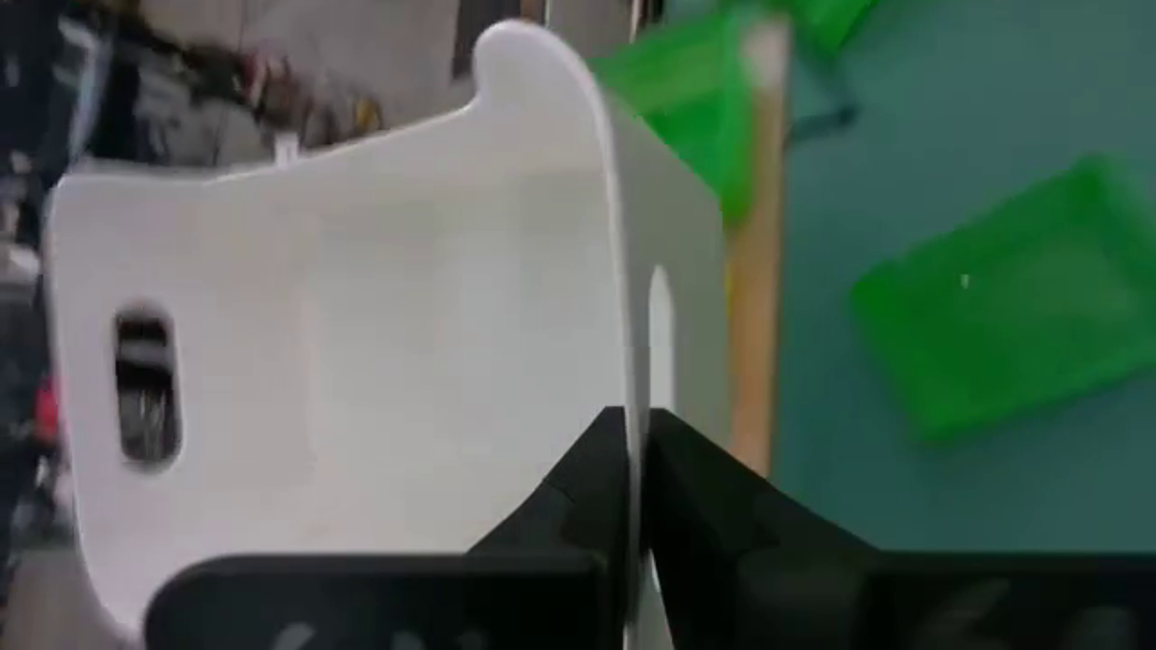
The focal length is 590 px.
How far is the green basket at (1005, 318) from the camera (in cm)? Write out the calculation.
True size ≈ 13.2 cm
Edge pixels: (977, 220), (1069, 396)
Apparent size = sqrt((1069 - 977)^2 + (396 - 220)^2) = 199 px
Distance from the camera = focal length * true size / apparent size = 590 * 13.2 / 199 = 39.1 cm
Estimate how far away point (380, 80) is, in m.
2.801
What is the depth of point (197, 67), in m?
2.747
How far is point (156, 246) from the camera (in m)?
0.212
